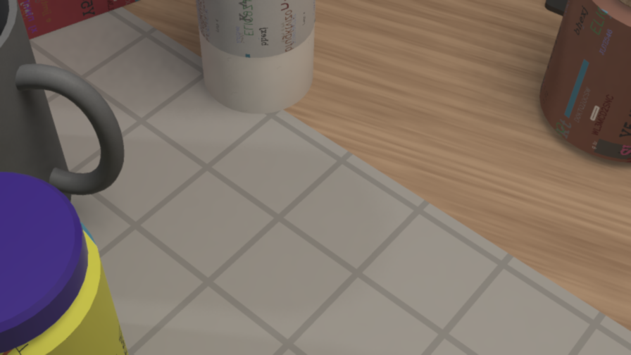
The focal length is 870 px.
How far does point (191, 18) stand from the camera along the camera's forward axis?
50.7 centimetres

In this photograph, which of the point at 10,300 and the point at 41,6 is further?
the point at 41,6

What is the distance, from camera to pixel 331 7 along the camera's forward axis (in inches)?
20.35

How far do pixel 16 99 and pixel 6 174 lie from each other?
0.193 ft

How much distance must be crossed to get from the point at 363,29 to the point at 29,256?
0.28m

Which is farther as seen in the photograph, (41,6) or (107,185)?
(41,6)

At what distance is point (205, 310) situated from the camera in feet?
1.26

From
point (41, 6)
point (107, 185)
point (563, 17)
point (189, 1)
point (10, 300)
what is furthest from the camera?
point (189, 1)

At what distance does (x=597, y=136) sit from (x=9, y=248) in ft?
0.94

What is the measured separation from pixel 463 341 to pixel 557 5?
0.781 ft

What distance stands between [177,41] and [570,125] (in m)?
0.22

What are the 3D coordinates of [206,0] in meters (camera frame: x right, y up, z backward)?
(-0.052, 0.084, -0.413)

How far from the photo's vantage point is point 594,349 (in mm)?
376

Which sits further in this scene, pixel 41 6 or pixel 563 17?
pixel 41 6

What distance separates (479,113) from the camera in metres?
0.46

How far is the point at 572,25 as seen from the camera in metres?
0.41

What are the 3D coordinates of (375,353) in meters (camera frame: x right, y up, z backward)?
(0.025, -0.075, -0.371)

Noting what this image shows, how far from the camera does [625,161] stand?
0.44 metres

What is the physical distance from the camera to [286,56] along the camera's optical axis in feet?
1.43

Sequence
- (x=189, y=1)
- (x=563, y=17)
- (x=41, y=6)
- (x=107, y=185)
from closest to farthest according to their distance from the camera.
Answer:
(x=107, y=185) < (x=563, y=17) < (x=41, y=6) < (x=189, y=1)

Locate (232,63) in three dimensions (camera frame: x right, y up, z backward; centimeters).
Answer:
(-4.1, 5.7, -43.4)

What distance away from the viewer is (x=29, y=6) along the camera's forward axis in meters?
0.48

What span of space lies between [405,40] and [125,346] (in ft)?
0.82
